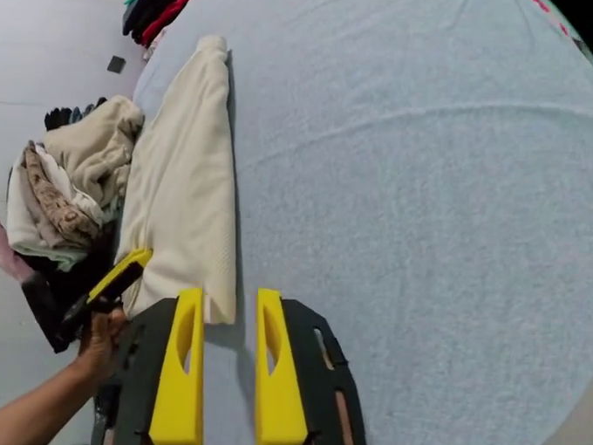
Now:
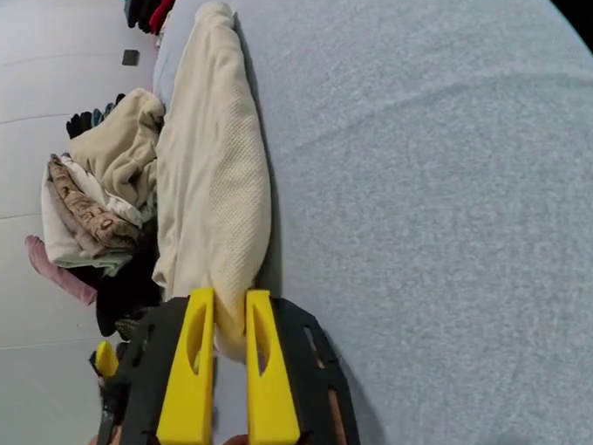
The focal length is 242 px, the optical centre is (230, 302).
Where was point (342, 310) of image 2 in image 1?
[278, 276]
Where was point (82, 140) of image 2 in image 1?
[58, 134]
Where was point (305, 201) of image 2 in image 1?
[257, 202]
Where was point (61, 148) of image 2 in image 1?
[38, 137]
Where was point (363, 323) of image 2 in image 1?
[293, 283]
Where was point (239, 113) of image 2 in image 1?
[220, 135]
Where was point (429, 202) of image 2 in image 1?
[338, 200]
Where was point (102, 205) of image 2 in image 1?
[68, 199]
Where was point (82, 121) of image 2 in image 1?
[61, 116]
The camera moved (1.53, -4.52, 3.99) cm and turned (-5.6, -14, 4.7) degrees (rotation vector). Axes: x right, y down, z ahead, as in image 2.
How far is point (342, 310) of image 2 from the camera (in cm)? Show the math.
In image 1: (278, 276)
Lens distortion: too large to triangulate
Estimated depth ≈ 12.4 cm
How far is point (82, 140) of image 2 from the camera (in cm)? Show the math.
In image 1: (58, 134)
Lens distortion: too large to triangulate
Estimated depth ≈ 55.1 cm
